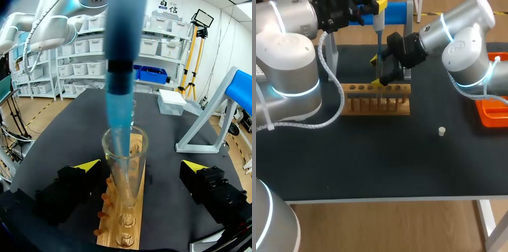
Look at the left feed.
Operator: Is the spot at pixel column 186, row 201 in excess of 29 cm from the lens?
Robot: no
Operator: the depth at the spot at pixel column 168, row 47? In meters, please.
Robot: 1.178 m
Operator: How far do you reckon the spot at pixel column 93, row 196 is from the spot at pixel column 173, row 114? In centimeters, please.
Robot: 42.2 cm
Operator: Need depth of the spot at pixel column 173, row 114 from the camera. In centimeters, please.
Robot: 44.7 cm
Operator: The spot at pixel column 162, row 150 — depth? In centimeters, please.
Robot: 29.9 cm
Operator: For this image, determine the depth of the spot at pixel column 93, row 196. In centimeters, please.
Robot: 19.7 cm
